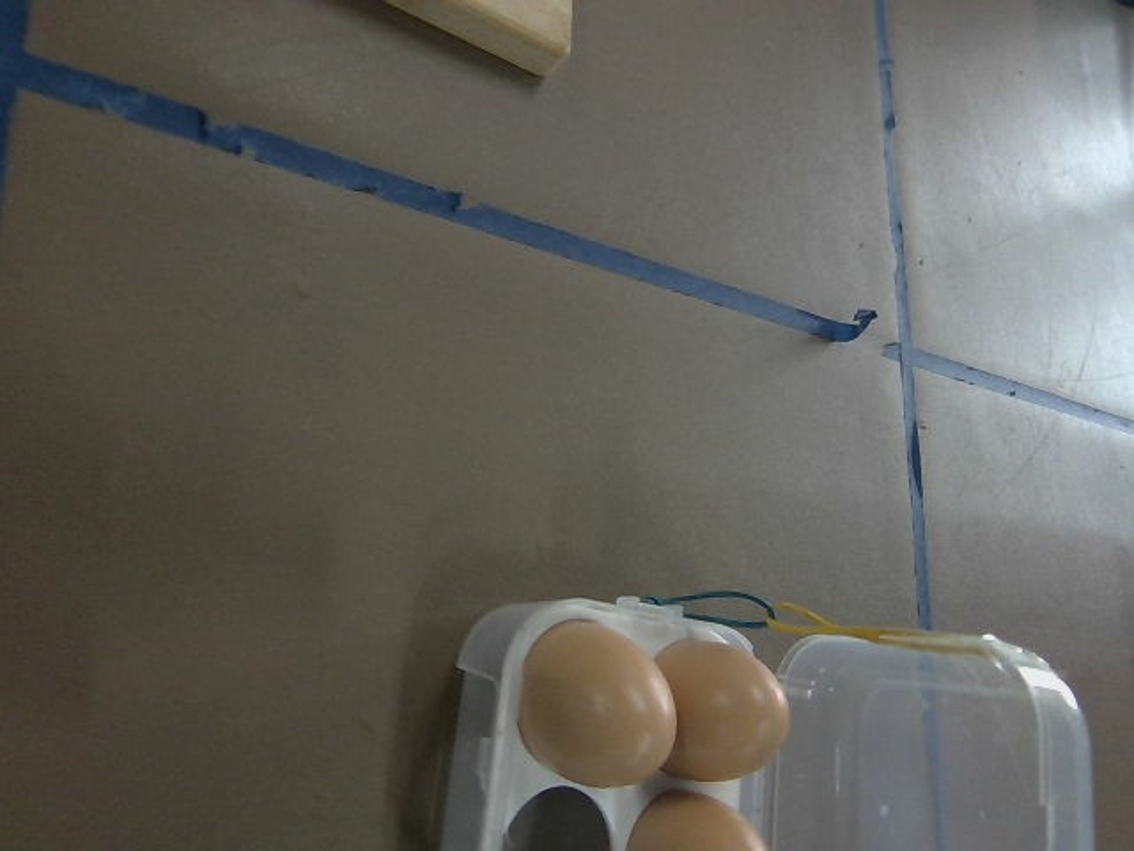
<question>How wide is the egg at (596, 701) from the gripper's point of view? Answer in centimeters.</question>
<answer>4.5</answer>
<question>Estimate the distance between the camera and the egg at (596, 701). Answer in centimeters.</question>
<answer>23.3</answer>
